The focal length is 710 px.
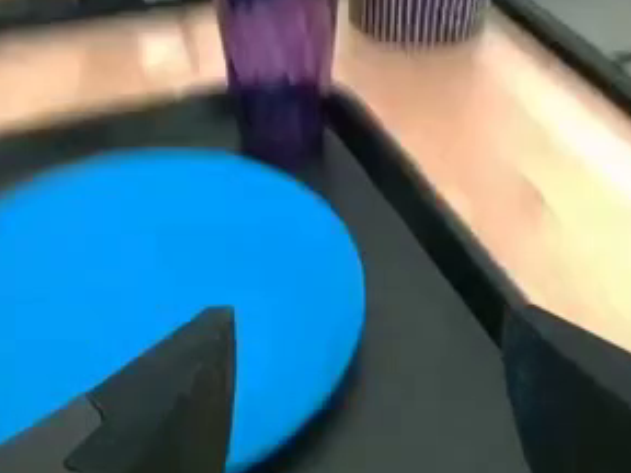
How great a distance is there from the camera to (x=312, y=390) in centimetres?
32.4

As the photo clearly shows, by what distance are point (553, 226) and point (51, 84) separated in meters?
0.40

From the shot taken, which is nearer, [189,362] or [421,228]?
[189,362]

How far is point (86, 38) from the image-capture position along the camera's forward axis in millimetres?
638

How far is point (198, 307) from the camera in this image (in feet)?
1.25

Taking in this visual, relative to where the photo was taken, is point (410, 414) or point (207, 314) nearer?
point (207, 314)

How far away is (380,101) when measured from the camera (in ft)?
1.79

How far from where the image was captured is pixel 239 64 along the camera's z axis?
47.0 centimetres

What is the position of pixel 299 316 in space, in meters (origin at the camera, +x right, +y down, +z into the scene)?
(-0.009, 0.040, 0.364)

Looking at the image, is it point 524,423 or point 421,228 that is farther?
point 421,228

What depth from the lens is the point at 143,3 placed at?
2.190ft

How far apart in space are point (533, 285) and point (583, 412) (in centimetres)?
32.9

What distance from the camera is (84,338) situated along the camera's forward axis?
36.7 centimetres

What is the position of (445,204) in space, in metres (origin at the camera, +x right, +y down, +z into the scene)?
(0.076, -0.019, 0.421)

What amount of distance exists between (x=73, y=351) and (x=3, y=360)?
33 millimetres

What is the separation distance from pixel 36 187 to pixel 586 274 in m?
0.33

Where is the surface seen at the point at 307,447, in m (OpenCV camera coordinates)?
(-0.004, 0.095, 0.325)

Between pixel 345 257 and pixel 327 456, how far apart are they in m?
0.11

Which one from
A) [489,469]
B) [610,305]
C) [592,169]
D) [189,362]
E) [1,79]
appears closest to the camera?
[189,362]

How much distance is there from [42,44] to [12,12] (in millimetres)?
46

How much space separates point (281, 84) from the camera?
0.47 meters

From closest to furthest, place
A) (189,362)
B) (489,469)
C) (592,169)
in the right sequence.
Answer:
(189,362) < (489,469) < (592,169)

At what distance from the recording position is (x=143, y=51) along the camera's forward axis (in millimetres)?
615
